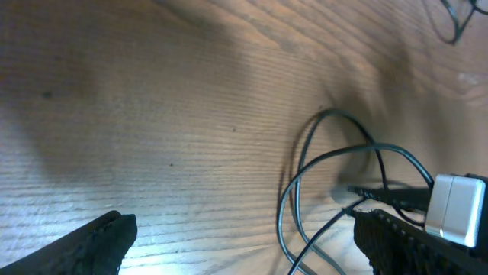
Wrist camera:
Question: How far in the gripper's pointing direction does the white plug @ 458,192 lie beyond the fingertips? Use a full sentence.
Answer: Looking down the gripper's axis, the fingertips are behind the white plug @ 458,192 by 5.7 centimeters.

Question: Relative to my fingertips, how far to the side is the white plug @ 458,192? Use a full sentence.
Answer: The sideways correction needed to align the end effector with the white plug @ 458,192 is 13.9 centimeters right.

